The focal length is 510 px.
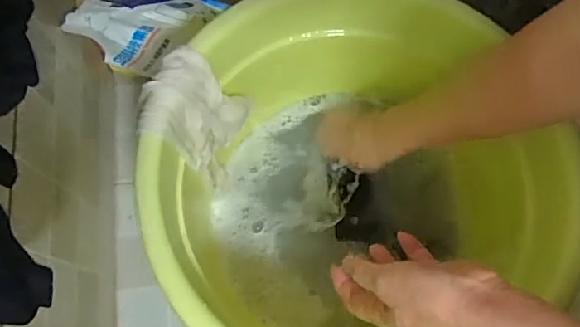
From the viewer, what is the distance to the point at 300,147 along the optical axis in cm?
61.4

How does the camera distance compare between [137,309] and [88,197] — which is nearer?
[88,197]

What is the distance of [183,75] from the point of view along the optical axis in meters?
0.43

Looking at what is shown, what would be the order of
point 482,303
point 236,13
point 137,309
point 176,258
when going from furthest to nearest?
point 137,309 → point 236,13 → point 176,258 → point 482,303

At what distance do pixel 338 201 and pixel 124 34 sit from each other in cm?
31.2

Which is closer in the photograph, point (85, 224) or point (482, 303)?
point (482, 303)

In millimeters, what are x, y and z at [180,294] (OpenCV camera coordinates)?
(-81, 96, 377)

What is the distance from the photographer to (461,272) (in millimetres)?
360

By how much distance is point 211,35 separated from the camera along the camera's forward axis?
18.15 inches

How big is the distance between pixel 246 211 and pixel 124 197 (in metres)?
0.22

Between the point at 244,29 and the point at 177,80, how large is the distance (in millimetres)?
84

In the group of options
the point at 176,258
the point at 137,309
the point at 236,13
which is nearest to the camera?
the point at 176,258

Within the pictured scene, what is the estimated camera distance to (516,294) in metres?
0.34

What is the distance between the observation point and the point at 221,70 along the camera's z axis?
48.9cm

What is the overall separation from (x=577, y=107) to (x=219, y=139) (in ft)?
1.04

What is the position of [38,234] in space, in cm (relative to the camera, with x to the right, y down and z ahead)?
(-23.3, 6.6, 47.5)

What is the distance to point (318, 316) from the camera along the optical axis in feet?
1.84

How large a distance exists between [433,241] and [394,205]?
61 mm

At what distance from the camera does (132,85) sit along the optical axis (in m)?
0.82

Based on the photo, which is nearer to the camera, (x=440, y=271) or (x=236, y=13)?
(x=440, y=271)

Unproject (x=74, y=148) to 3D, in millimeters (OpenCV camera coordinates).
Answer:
(-240, -17, 573)

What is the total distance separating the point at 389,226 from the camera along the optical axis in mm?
613

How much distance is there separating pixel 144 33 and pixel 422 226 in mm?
396
